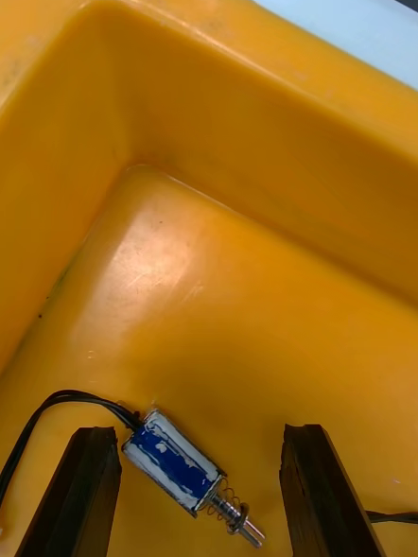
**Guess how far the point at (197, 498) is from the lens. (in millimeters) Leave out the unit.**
112

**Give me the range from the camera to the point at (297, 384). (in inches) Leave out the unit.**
5.3

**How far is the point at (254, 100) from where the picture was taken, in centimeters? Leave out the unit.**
8.5

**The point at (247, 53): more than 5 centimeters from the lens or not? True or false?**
True.

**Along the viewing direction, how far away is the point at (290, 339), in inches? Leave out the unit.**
5.4

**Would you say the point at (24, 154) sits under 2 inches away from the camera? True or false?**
False.

